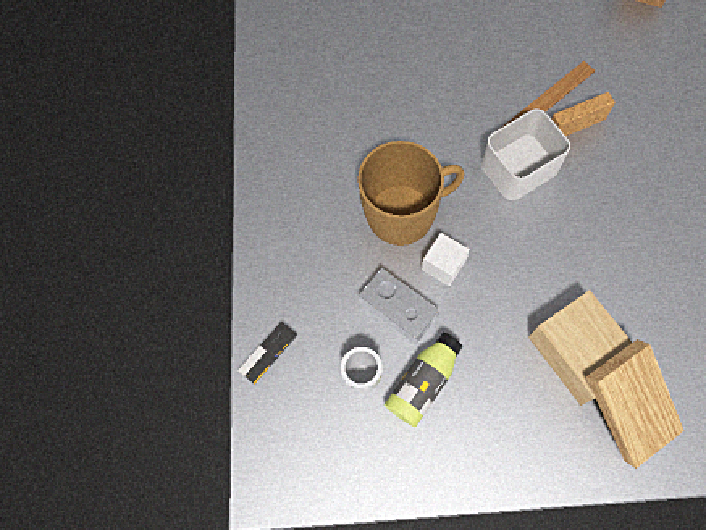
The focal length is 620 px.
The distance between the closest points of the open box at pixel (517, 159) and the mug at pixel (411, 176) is 4.7 cm.
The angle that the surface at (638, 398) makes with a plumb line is 55°.
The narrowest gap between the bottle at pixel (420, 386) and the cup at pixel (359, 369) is 1.9 cm.
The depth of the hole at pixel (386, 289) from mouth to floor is 1.2 cm.
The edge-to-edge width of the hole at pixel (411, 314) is 1.5 cm.
